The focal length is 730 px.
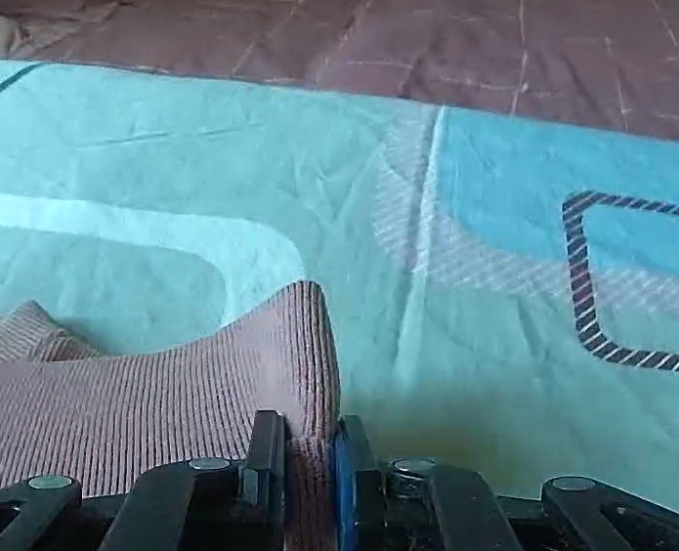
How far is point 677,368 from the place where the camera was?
23.5 cm

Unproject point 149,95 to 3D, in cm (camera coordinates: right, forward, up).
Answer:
(-10.1, 37.5, 9.7)

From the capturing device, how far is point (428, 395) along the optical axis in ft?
0.737

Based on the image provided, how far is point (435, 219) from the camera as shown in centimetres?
29.6

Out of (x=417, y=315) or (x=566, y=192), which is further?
(x=566, y=192)

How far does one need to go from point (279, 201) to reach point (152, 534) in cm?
23.3

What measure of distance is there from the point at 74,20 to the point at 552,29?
863 mm

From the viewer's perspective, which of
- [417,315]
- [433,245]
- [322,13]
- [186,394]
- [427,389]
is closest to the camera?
[186,394]

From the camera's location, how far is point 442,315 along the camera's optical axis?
0.254m

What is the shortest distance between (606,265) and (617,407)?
0.247 feet

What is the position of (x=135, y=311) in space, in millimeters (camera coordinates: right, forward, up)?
(-71, 249, -13)

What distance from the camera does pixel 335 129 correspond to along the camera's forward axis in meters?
0.351

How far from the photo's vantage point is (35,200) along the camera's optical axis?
298 millimetres

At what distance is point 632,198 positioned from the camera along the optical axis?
1.039 ft

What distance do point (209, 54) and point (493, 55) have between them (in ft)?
1.479

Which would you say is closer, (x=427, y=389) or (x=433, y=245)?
(x=427, y=389)

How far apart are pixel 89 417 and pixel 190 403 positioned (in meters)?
0.027

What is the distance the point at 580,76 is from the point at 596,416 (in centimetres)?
87.5

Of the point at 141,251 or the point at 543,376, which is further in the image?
the point at 141,251

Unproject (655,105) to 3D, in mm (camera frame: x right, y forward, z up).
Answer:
(431, 911, 228)

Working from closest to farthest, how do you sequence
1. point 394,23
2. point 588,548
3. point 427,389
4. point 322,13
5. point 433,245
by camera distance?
point 588,548 < point 427,389 < point 433,245 < point 394,23 < point 322,13

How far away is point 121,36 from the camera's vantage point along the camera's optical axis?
1178mm

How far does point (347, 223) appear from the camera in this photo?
291 millimetres
